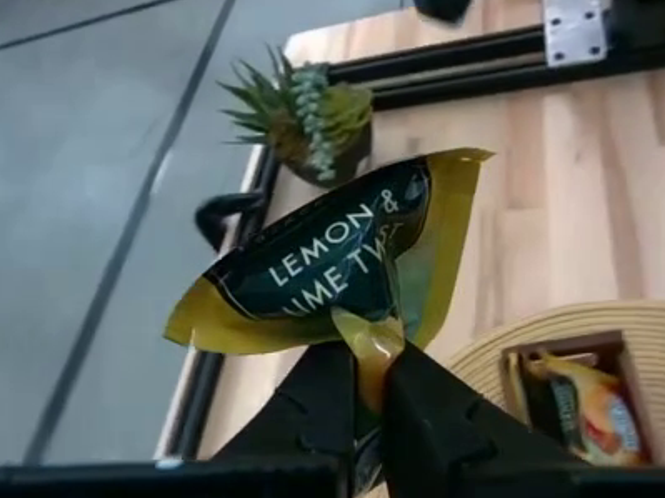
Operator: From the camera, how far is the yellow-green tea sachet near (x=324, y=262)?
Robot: 8.9 centimetres
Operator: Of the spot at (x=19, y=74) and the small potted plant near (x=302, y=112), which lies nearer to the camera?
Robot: the small potted plant near (x=302, y=112)
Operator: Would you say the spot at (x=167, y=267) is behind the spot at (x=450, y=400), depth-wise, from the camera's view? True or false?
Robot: true
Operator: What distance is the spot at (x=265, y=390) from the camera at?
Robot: 44.7 centimetres
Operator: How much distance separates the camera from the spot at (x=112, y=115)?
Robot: 256.8 centimetres
